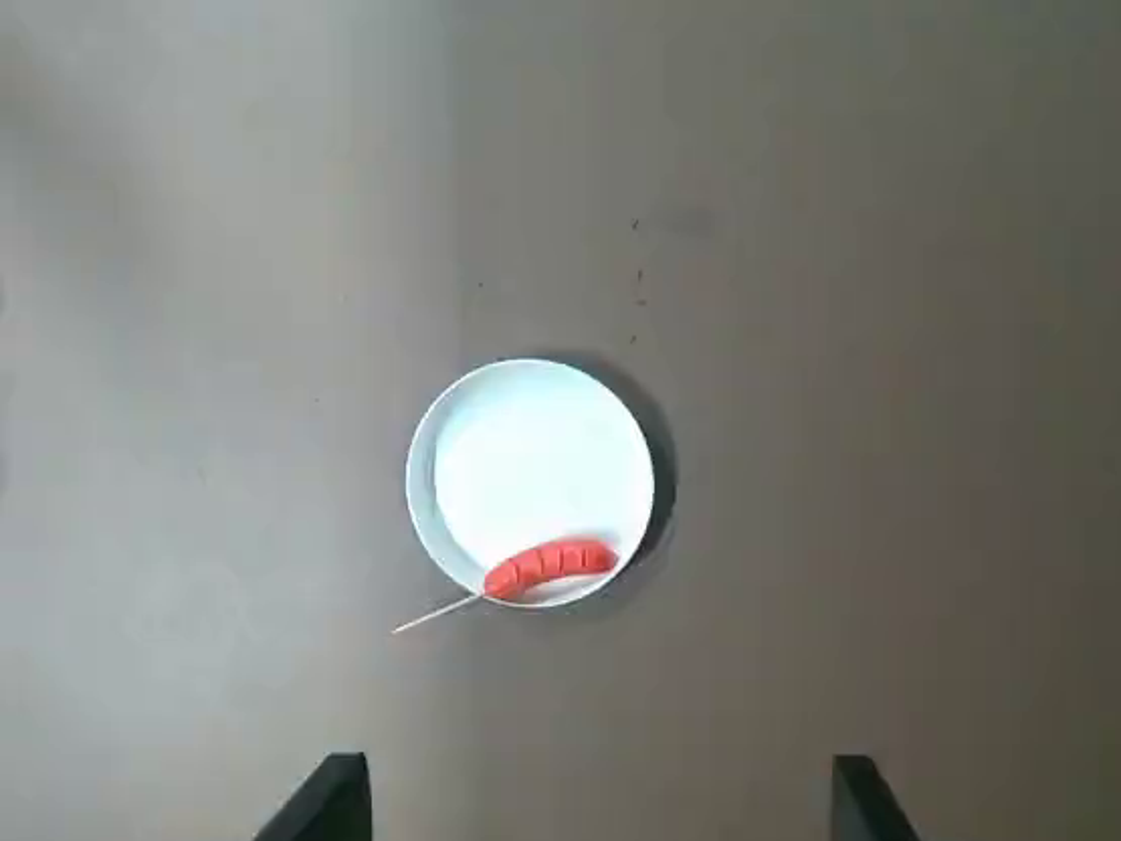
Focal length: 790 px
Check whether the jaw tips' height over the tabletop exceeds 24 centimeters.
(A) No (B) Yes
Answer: B
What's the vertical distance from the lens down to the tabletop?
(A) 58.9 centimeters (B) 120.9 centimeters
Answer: A
